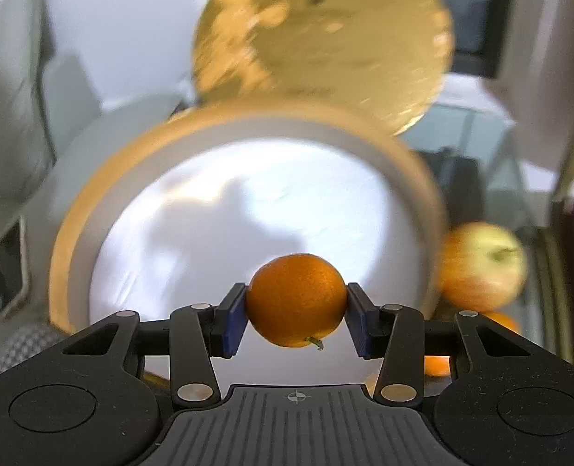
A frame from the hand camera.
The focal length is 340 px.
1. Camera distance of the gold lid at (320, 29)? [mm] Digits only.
406
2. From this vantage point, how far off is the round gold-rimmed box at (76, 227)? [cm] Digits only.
33.0
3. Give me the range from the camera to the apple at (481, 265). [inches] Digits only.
9.6
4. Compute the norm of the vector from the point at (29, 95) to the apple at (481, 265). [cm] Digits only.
74.7
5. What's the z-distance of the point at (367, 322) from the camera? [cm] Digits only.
10.2
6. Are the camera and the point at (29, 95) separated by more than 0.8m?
No.
